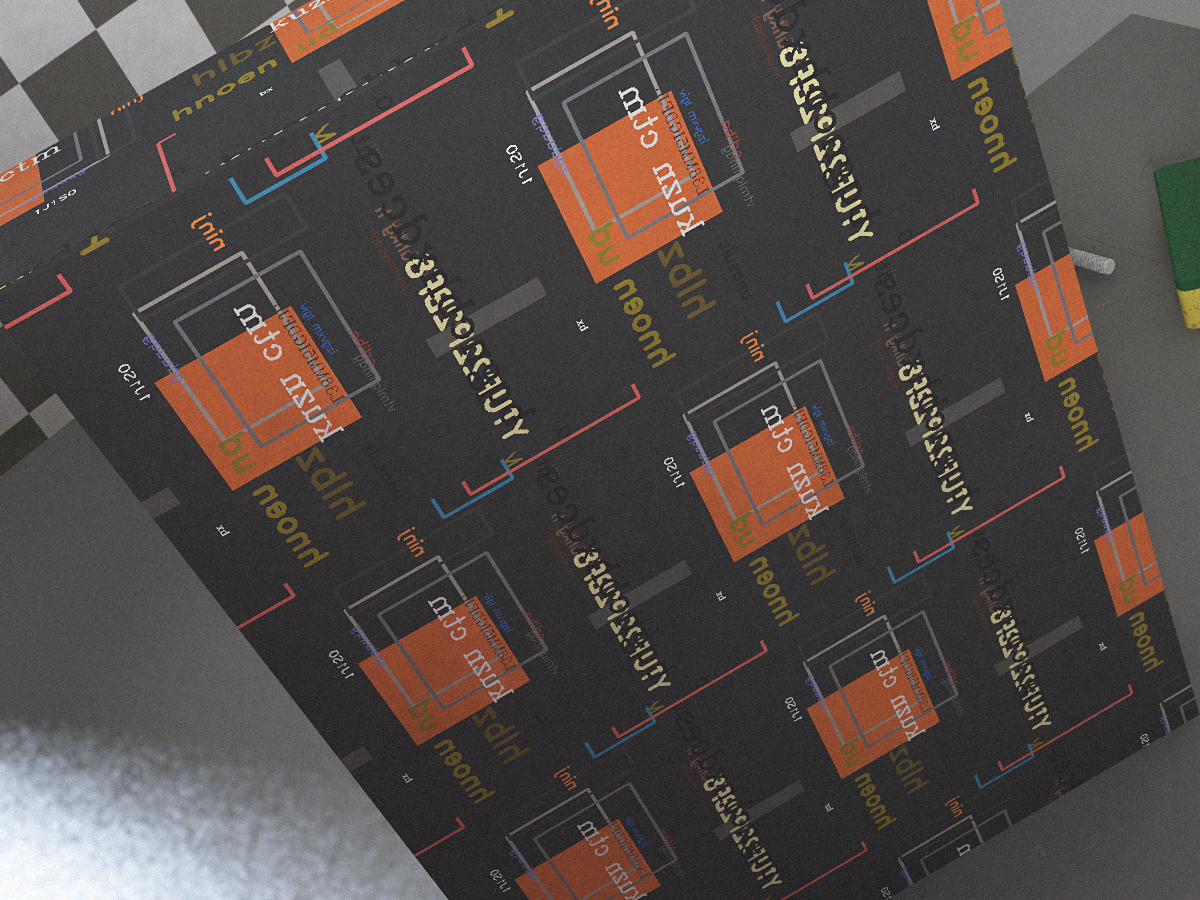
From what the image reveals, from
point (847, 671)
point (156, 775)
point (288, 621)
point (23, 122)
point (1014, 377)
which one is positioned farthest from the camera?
point (23, 122)

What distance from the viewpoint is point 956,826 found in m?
0.476

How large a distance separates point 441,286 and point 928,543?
0.478ft

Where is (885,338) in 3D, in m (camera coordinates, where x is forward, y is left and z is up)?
(0.383, -0.063, 0.025)

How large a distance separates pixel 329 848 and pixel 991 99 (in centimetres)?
35.1

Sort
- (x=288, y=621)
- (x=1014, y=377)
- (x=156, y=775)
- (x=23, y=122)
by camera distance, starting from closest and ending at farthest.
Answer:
(x=288, y=621) → (x=1014, y=377) → (x=156, y=775) → (x=23, y=122)

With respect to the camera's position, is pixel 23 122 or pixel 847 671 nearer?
pixel 847 671

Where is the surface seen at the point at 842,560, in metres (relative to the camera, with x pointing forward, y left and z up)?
(0.412, -0.057, -0.026)

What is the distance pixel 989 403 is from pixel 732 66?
0.367 ft

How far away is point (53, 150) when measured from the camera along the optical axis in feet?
1.154

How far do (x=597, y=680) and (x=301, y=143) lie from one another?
0.497ft

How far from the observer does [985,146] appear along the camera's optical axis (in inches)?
14.40

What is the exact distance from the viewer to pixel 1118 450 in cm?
42.4

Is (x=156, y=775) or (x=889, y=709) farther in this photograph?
(x=156, y=775)

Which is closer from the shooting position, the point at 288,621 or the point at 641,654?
the point at 288,621

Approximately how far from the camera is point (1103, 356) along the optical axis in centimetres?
61.0

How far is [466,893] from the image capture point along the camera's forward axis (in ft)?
1.400

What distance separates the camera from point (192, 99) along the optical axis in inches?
13.48

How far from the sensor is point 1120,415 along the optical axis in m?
0.586

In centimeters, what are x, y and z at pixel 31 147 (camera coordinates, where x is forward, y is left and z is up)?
(86.8, 28.4, 15.1)

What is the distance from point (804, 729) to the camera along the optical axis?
43.7cm

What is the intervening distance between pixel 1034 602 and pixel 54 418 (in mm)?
625

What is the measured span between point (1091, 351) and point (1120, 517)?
5.3cm
